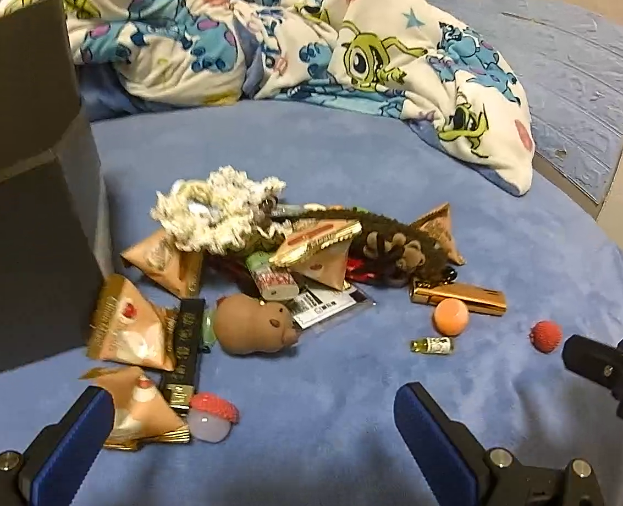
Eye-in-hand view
Of the pair pixel 400,233 and pixel 219,59, the one farther out is pixel 219,59.
Pixel 328,36 has a depth from the camera of 64 cm.
Between pixel 488,218 and pixel 436,354, the one closer to the camera is pixel 436,354.
